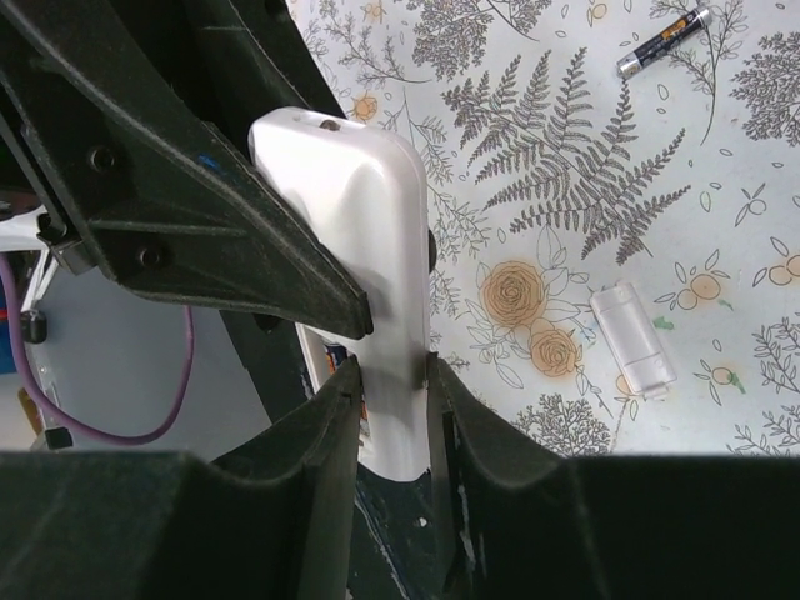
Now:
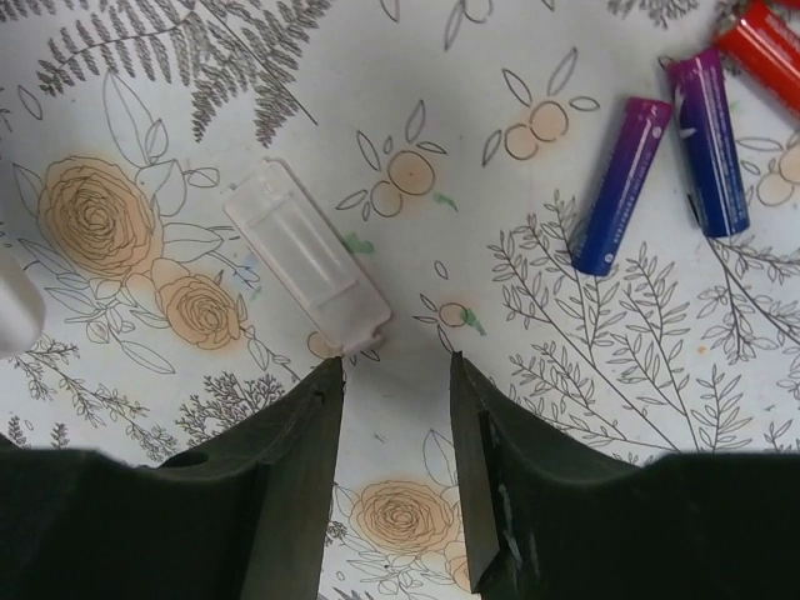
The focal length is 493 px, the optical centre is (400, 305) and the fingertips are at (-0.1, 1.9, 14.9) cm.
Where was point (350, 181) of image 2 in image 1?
[666, 287]
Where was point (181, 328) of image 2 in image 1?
[537, 360]
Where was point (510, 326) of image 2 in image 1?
[765, 390]
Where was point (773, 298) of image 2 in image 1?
out of view
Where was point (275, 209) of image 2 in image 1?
[620, 306]
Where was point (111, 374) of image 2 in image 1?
[483, 383]
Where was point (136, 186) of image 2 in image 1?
[540, 278]
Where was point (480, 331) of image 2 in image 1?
[741, 390]
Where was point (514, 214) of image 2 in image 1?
[772, 316]
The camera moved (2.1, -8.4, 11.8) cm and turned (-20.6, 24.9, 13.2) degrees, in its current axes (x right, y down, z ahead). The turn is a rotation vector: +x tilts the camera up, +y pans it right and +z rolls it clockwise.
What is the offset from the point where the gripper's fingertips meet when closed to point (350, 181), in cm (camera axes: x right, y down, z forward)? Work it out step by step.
In image 1: (666, 287)
Lens distortion: small
Without the rotation = (666, 287) rotated by (20.6, -24.9, -13.2) degrees = (411, 75)
Disparity in y = 75 - 181 = -106 px
Pixels from centre = 75 - 305 = -230 px
Depth = (focal length × move down - pixels from centre × move ahead) / disparity = (493 × (-8.4) - (-230) × 11.8) / (-106) = (-4141.2 - (-2714)) / (-106) = -1427.2 / (-106) = 13.5 cm
Right of the camera = (x - centre x) × depth / focal length = (350 - 400) × 13.5 / 493 = -1.4 cm
Down from the camera = (y - centre y) × depth / focal length = (181 - 305) × 13.5 / 493 = -3.4 cm
From the fingertips = (right, down, depth) - fingertips = (-1.4, -3.4, 13.5) - (-0.1, 1.9, 14.9) = (-1.3, -5.3, -1.4) cm
If I closed now, would that point be between the fingertips? no
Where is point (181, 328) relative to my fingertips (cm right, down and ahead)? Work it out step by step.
In image 1: (537, 360)
Lens distortion: small
Without the rotation = (537, 360) rotated by (20.6, -24.9, -13.2) degrees = (307, 171)
Disparity in y = 171 - 328 = -157 px
Pixels from centre = 171 - 305 = -134 px
Depth = (focal length × move down - pixels from centre × move ahead) / disparity = (493 × (-8.4) - (-134) × 11.8) / (-157) = (-4141.2 - (-1581.2)) / (-157) = -2560 / (-157) = 16.3 cm
Right of the camera = (x - centre x) × depth / focal length = (181 - 400) × 16.3 / 493 = -7.2 cm
Down from the camera = (y - centre y) × depth / focal length = (328 - 305) × 16.3 / 493 = 0.8 cm
From the fingertips = (right, down, depth) - fingertips = (-7.2, 0.8, 16.3) - (-0.1, 1.9, 14.9) = (-7.1, -1.1, 1.4) cm
If I closed now, would that point be between the fingertips? no
